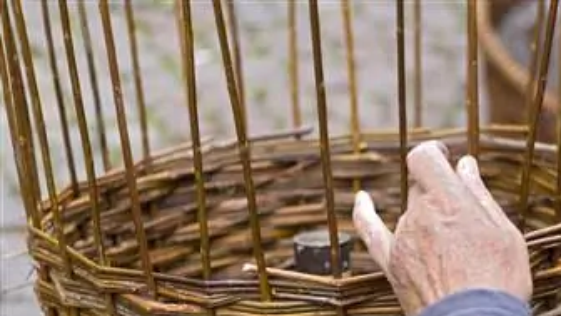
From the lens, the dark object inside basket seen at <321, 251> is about 171 centimeters away.
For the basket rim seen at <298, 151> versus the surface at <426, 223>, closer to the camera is the surface at <426, 223>.
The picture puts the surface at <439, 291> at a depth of 126 centimeters.
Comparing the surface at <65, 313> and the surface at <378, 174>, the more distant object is the surface at <378, 174>.
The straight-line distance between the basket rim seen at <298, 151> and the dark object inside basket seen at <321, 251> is 13 centimeters.
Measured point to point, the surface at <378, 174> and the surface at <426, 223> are 52 centimeters apart.
